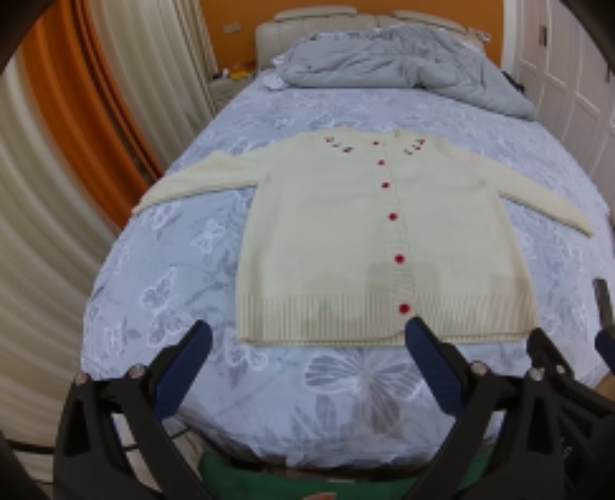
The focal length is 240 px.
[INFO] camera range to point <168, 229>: 43.8 centimeters
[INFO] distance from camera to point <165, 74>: 100.9 centimeters
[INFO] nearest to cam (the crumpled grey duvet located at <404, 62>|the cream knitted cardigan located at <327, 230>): the cream knitted cardigan
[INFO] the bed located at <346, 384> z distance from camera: 24.6 centimeters
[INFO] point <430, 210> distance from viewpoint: 37.3 centimeters
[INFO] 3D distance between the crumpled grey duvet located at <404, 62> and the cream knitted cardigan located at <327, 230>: 105.0 centimeters
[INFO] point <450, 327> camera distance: 25.5 centimeters
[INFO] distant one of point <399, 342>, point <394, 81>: point <394, 81>
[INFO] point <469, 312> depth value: 26.1 centimeters
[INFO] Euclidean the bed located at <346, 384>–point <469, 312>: 19.2 centimeters
